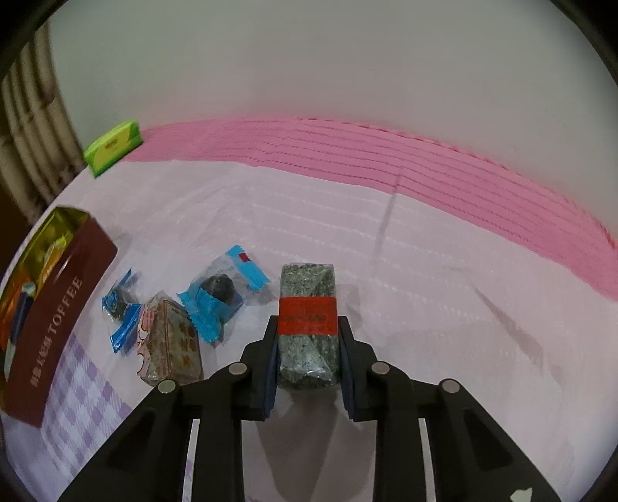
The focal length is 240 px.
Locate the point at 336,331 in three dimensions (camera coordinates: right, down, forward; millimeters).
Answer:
(12, 28, 96)

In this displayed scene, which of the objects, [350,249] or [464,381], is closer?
[464,381]

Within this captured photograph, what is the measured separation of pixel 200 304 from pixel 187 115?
17.88 inches

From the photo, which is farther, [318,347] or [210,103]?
[210,103]

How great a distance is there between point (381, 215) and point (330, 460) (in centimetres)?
17.3

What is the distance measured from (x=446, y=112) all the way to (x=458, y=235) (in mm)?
191

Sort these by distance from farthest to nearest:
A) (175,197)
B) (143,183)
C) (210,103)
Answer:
(210,103) > (143,183) > (175,197)

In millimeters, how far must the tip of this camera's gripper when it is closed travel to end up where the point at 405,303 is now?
60

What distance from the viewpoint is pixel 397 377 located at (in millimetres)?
71

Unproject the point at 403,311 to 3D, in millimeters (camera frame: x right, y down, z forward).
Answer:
(58, 29, 134)

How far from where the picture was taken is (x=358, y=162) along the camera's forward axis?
23.5 centimetres

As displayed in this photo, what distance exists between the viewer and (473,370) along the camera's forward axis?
0.105 meters

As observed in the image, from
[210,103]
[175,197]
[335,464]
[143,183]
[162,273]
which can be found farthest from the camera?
[210,103]

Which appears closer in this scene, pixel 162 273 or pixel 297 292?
pixel 297 292

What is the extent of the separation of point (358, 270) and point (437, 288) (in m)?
0.055

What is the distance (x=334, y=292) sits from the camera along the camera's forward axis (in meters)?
0.108

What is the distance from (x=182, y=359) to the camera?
102 millimetres

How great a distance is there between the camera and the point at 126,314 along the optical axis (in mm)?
123

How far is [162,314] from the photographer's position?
10.7cm

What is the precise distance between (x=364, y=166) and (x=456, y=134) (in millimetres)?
157

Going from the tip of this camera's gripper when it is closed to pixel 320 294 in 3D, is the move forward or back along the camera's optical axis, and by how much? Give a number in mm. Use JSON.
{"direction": "back", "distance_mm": 23}

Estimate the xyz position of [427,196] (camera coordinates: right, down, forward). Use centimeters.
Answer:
(11.1, -6.2, 19.7)

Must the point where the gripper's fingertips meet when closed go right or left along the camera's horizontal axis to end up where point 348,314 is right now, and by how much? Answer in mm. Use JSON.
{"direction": "right", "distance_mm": 23}

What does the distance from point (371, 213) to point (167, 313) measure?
0.162 metres

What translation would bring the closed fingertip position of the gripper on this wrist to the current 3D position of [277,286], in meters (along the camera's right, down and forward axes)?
(-0.021, -0.022, 0.021)

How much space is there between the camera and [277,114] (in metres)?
0.323

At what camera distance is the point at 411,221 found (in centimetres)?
17.8
